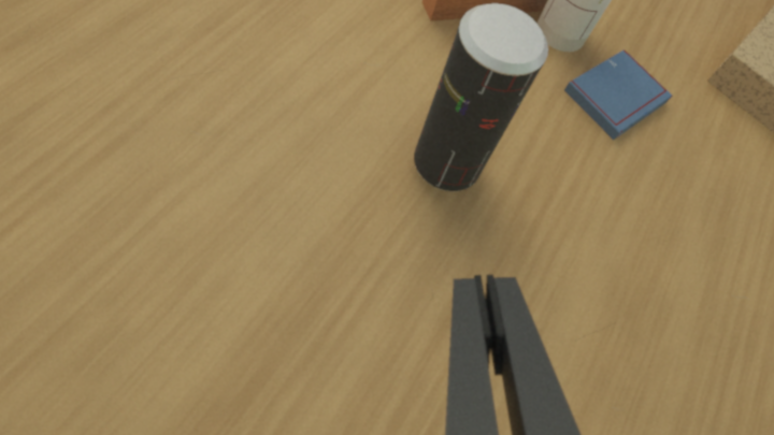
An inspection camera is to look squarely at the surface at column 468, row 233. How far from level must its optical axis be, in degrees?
90°
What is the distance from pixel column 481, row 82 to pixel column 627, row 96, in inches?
9.2 inches
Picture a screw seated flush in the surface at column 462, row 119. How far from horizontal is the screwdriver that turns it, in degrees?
0°
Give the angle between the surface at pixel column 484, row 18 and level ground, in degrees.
0°
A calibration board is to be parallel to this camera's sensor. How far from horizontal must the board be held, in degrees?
30°
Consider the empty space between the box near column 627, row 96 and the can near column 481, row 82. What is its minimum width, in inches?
4.6 inches
